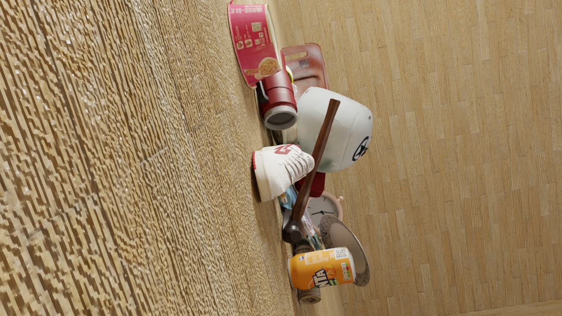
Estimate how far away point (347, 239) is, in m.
0.95
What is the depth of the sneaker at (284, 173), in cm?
78.5
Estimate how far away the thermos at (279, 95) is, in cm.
96.0
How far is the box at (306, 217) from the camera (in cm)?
106.8
